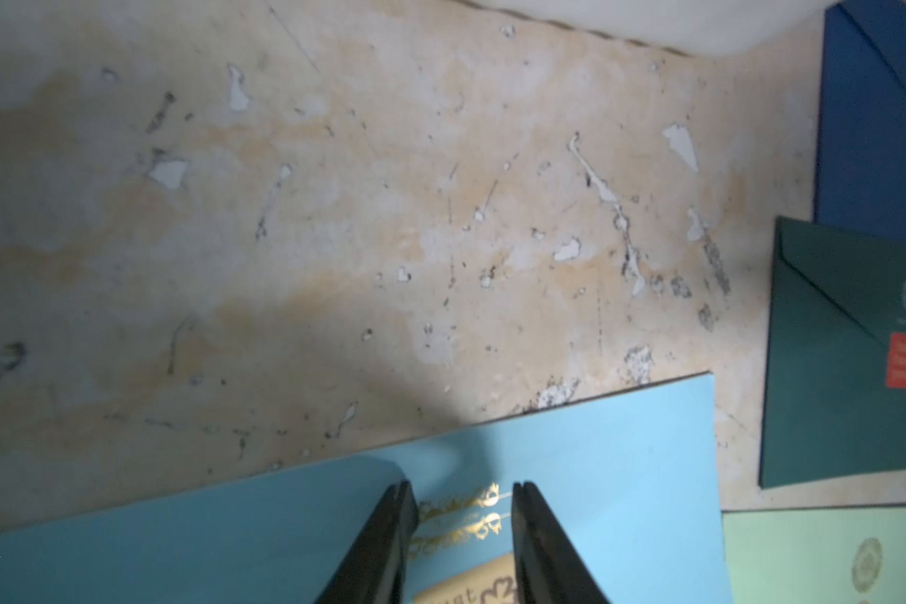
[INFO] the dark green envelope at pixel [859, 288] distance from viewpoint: 14 cm
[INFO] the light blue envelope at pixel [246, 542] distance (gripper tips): 5 cm
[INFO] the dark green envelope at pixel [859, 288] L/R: Right
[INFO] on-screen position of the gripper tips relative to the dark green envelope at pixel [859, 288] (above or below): Below
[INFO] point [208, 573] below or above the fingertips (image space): Below
